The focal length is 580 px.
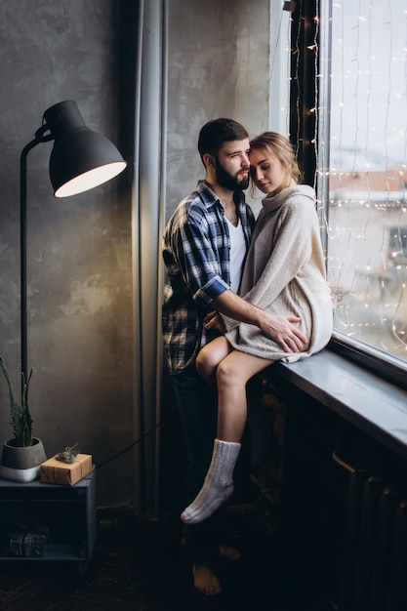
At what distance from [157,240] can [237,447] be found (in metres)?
1.23

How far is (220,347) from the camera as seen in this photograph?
2342mm

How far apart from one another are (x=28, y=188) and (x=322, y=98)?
1518 millimetres

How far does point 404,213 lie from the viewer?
195cm

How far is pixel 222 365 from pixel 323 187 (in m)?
1.02

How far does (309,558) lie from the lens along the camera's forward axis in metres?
2.62

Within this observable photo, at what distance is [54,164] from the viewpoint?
96.3 inches

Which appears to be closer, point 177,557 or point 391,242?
point 391,242

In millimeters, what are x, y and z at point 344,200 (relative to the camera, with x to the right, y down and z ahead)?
(597, -446, 2482)

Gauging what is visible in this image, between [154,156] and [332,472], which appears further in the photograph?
[154,156]

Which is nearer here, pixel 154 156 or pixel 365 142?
pixel 365 142

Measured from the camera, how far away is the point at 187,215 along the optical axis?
7.82 ft

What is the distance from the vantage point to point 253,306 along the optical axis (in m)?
2.26

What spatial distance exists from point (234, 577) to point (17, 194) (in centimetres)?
211

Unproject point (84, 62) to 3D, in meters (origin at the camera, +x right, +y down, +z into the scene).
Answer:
(-0.60, -1.22, 2.95)

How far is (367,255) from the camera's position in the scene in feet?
7.41

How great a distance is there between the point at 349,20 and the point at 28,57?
1556 millimetres

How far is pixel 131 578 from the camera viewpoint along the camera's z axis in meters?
2.58

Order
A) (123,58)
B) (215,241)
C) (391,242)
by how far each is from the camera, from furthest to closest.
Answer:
(123,58) > (215,241) > (391,242)

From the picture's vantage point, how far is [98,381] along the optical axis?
3.13 metres

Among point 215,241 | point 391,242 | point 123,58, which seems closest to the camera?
point 391,242

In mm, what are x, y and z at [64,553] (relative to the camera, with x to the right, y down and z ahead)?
(-624, 1119, 2631)

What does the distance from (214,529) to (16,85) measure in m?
2.32
